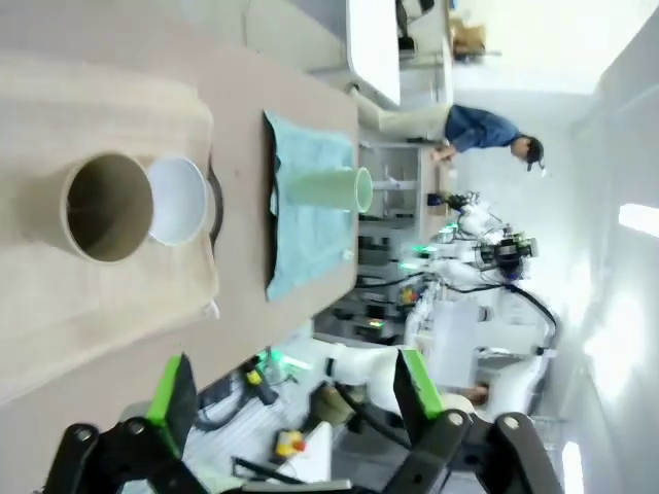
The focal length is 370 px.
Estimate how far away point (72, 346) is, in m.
0.356
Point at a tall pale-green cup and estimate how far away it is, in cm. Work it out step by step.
Pixel: (344, 189)
Edges: (286, 190), (372, 190)
Apparent size = 372 - 286 = 86 px
Actual size ≈ 17.6 cm
Depth = focal length · actual size / apparent size = 370 · 17.6 / 86 = 75.7 cm
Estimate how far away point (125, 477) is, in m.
0.083
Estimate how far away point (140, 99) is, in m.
0.429
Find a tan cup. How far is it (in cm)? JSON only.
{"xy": [93, 208], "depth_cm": 31.2}
